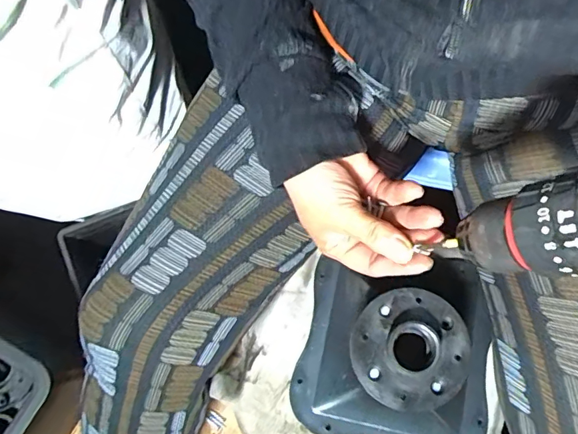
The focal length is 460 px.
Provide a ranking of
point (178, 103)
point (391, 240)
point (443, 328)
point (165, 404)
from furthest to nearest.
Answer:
point (178, 103), point (165, 404), point (443, 328), point (391, 240)

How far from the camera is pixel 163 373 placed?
15.93 inches

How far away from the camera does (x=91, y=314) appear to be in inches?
15.20

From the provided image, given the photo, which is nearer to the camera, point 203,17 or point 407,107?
point 203,17

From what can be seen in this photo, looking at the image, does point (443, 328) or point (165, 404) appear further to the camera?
point (165, 404)

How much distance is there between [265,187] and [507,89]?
0.642 ft

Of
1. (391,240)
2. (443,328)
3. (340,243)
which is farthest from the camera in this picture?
(443,328)

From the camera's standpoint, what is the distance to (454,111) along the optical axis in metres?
0.351

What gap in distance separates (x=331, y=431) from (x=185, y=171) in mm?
271

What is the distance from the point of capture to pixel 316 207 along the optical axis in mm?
325

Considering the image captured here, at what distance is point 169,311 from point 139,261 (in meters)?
0.048

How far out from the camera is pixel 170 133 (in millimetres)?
606

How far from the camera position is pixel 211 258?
1.252 feet

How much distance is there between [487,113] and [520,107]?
0.026m

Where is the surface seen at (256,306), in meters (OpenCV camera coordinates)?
(-0.029, 0.081, 0.422)

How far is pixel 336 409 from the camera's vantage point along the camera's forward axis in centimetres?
42.4

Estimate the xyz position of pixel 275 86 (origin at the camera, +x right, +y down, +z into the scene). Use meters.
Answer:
(-0.009, -0.093, 0.326)

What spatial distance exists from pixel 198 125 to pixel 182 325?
0.558 ft

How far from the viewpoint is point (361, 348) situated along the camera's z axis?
37.4 cm

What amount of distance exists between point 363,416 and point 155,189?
278 millimetres

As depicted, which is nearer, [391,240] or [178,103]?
[391,240]

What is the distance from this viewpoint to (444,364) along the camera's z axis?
1.196ft

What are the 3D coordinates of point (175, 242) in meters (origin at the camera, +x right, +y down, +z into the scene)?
(-0.092, 0.021, 0.380)
